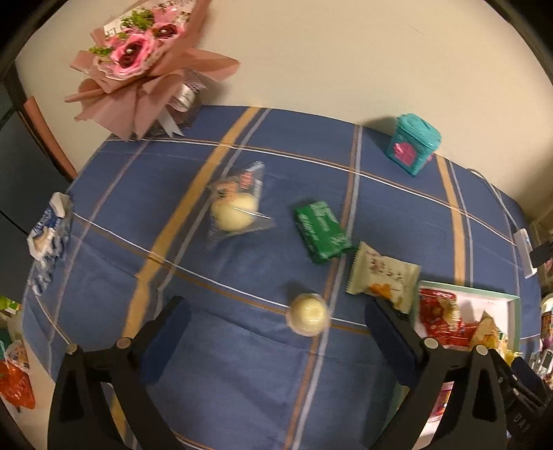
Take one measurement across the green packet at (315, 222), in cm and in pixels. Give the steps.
Real size ≈ 7.6 cm
Edge pixels: (304, 203), (335, 257)
Size in pixels = sqrt((335 - 304)^2 + (257 - 203)^2) = 62 px
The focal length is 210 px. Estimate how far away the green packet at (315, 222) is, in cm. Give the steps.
Depth = focal length * real size / size in pixels = 210 * 7.6 / 62 = 25.7 cm
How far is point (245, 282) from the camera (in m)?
0.24
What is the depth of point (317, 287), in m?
0.24
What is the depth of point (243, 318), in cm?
22.2
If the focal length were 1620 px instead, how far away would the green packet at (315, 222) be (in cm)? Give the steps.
Depth = focal length * real size / size in pixels = 1620 * 7.6 / 62 = 198.6 cm
